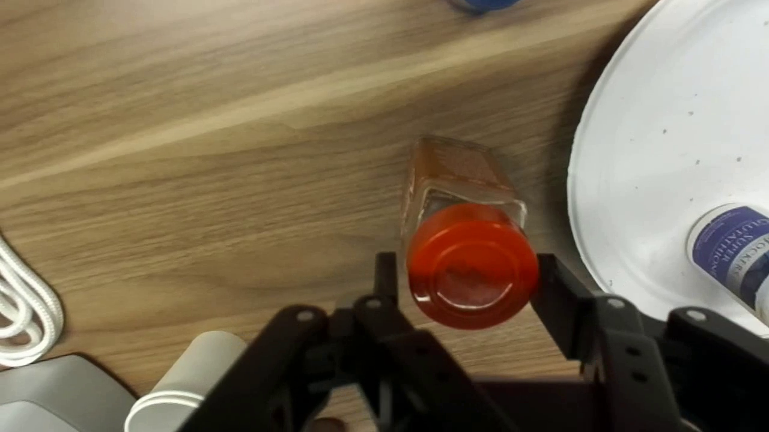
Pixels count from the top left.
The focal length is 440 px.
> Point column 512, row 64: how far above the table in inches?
about 0.0 inches
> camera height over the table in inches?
about 9.2 inches
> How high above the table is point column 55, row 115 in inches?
about 0.0 inches
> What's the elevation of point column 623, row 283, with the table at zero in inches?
about 0.7 inches
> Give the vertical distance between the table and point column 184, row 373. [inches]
about 1.7 inches
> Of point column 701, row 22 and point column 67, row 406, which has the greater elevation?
point column 67, row 406
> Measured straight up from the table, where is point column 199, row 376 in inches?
about 1.8 inches
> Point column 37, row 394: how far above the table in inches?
about 1.5 inches
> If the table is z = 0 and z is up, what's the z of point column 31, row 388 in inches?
about 1.3 inches
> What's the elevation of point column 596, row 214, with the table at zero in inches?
about 0.6 inches
